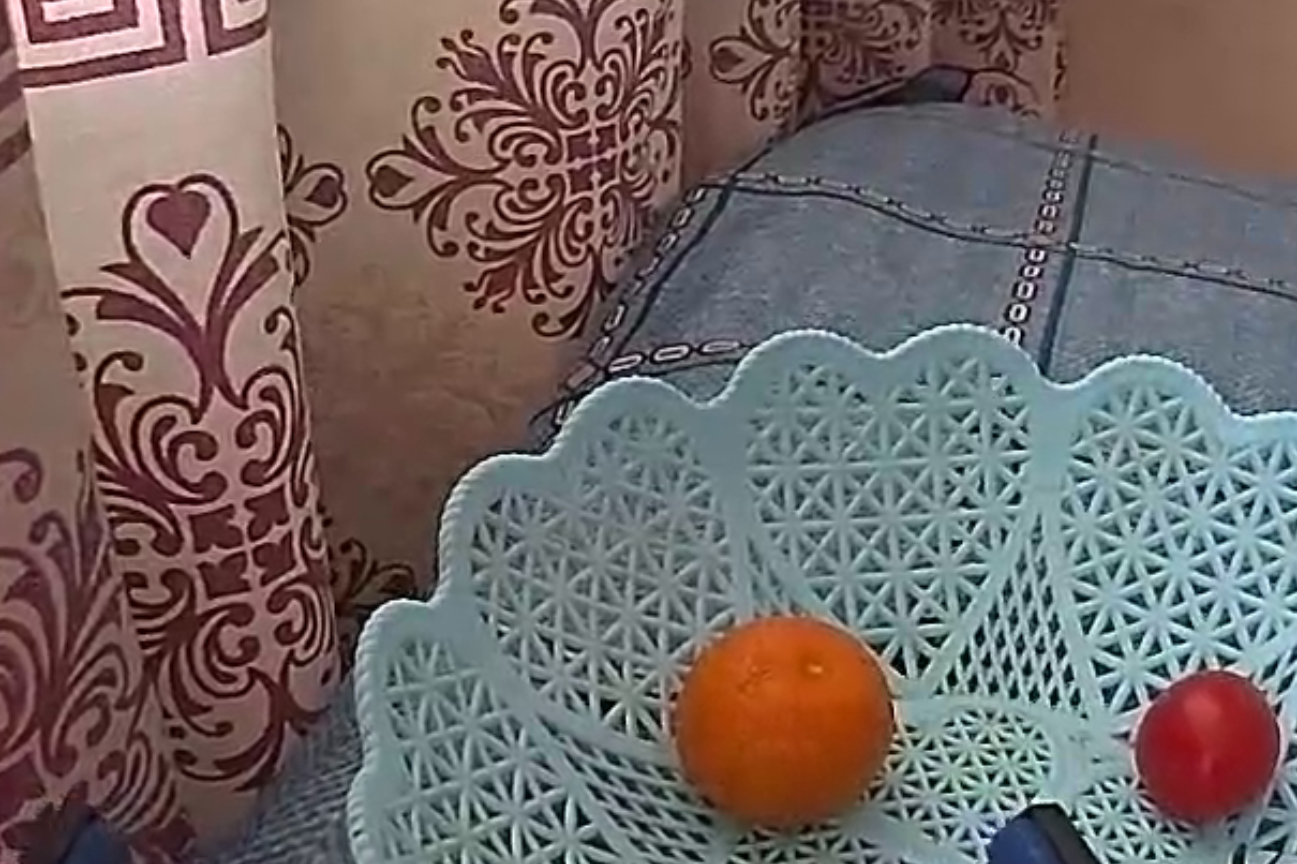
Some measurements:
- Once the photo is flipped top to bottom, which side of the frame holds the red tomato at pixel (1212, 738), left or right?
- right
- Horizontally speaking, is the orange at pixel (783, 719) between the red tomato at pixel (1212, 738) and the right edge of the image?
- no
